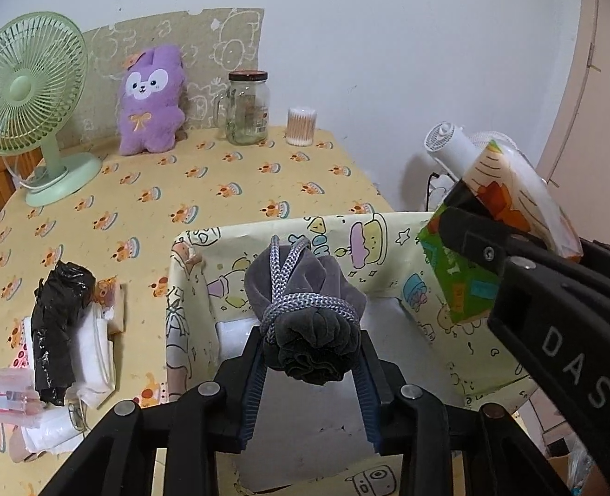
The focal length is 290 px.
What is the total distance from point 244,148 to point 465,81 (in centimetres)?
63.8

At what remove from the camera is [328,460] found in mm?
150

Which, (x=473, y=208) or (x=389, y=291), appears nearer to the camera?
(x=473, y=208)

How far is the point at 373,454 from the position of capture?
6.04 inches

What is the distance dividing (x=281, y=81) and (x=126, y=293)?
20.66 inches

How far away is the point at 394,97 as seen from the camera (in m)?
0.622

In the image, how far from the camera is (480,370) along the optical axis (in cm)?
16.1

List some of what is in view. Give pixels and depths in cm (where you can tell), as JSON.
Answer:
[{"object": "grey velvet pouch", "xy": [304, 304], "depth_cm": 9.7}, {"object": "glass jar", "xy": [248, 106]}, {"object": "cotton-swab tub", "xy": [301, 125], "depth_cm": 51.0}, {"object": "open cartoon-print box", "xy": [193, 272], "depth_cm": 15.8}, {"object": "green desk fan", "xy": [25, 100]}, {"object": "purple plush bunny", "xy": [150, 100], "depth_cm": 41.3}]

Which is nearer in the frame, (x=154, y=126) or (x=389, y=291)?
(x=389, y=291)

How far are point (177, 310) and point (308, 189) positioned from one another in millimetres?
315

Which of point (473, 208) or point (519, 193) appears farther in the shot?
point (473, 208)

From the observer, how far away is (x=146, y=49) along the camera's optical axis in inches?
16.24

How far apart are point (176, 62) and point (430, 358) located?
0.605 m

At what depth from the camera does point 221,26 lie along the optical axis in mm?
432

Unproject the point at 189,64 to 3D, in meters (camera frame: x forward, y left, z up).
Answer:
(0.469, 0.238, 0.382)

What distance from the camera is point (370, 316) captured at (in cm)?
23.9

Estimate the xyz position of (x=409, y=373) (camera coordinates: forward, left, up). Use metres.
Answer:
(0.198, -0.082, -0.098)

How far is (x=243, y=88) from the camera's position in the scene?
1.453ft
